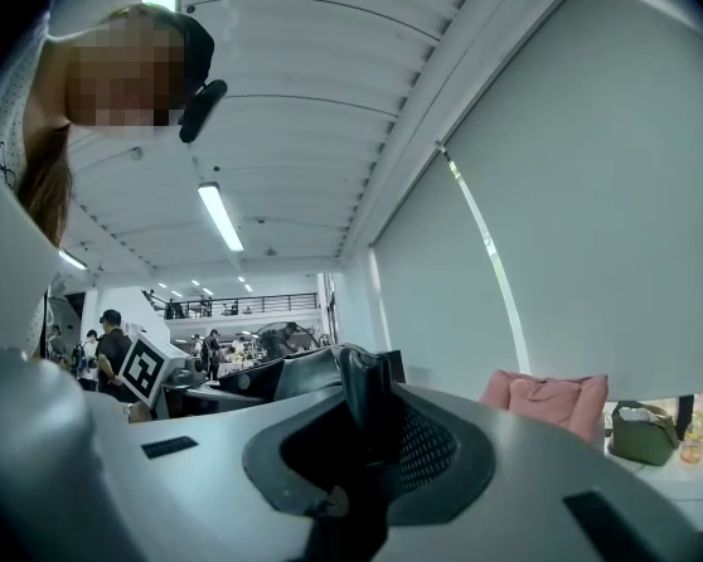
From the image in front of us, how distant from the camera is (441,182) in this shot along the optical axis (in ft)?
4.508

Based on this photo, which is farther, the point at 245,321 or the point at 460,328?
the point at 245,321

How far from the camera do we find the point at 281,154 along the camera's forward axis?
62.80 inches

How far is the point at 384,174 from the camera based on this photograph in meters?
1.780

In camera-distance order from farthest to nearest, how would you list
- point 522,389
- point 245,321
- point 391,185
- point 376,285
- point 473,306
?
point 245,321
point 376,285
point 391,185
point 473,306
point 522,389

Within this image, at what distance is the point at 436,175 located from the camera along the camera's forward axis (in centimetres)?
141.9

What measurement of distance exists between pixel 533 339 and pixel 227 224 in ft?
8.961

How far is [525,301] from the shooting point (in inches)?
30.76

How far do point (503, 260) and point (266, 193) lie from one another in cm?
231.8

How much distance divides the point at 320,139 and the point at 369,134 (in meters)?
0.446

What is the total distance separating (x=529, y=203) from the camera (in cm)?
72.4

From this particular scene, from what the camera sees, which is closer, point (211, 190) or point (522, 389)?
point (522, 389)

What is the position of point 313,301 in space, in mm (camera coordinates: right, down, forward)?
(-941, 502, 4622)

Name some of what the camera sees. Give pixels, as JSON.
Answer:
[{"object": "pink seat", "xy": [548, 397]}]

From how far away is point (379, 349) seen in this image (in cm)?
237.4

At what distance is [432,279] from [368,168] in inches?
53.42

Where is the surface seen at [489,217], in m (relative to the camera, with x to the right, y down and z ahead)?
(0.853, -0.413, 0.991)

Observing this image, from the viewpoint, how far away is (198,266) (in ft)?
9.879
